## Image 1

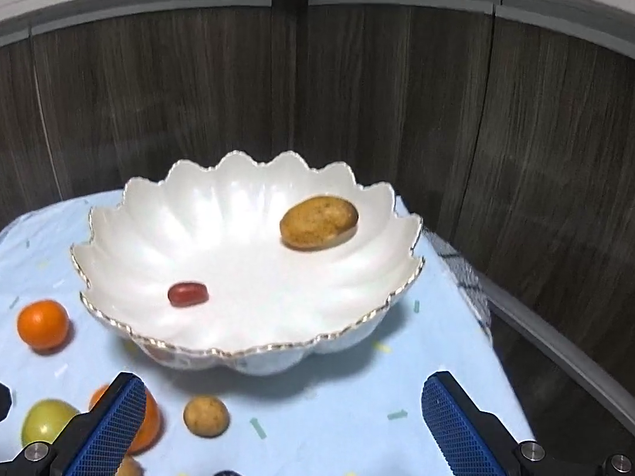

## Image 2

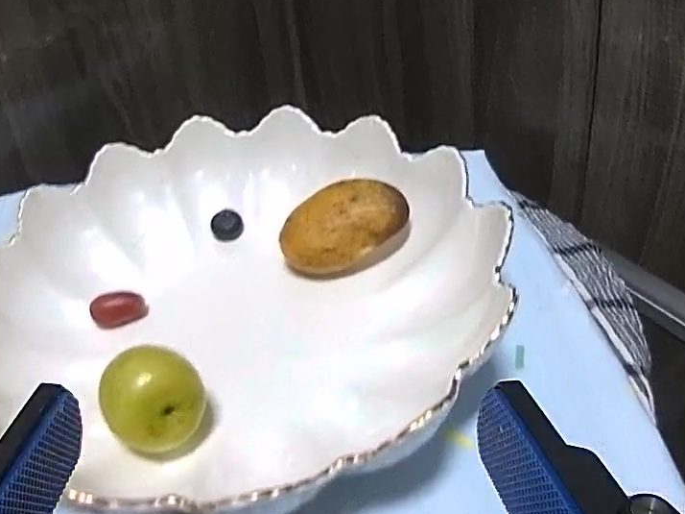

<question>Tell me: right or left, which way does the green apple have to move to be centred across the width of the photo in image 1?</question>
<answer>right</answer>
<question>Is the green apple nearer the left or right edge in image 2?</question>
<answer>left</answer>
